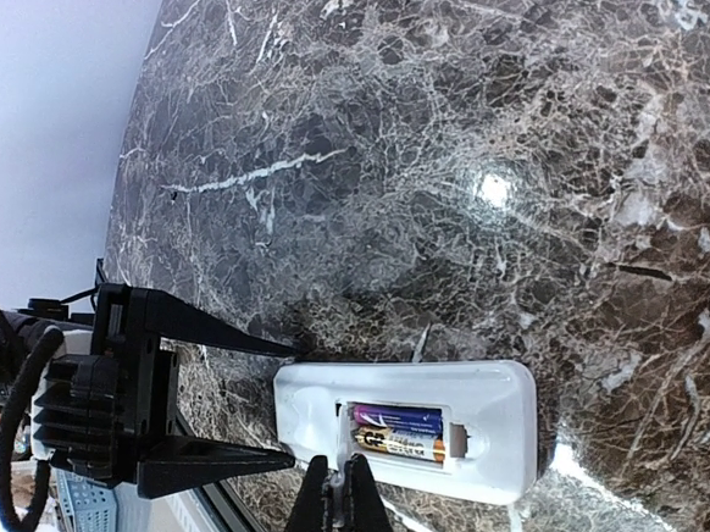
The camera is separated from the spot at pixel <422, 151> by 0.168 meters.
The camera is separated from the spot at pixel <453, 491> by 0.129 meters.
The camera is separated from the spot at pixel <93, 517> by 0.520 meters.
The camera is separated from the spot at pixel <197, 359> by 0.313 meters.
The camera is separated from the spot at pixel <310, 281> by 0.215 meters.
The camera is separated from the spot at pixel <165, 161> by 0.401 meters.
